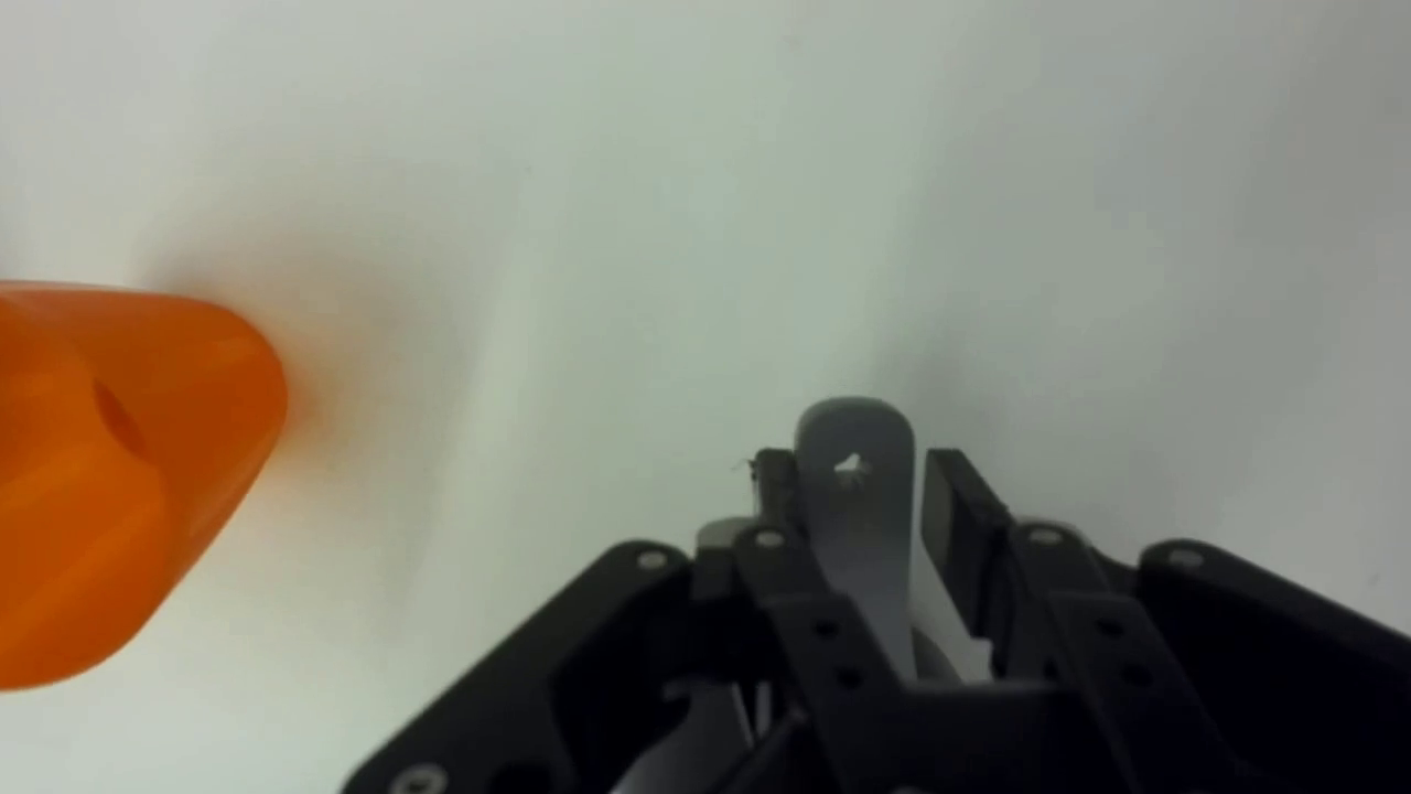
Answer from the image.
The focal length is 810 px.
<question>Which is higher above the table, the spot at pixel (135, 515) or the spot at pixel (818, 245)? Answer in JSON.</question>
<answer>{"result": "spot at pixel (135, 515)"}</answer>
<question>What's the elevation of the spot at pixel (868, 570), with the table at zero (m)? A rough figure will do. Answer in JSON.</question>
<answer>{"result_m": 0.08}</answer>
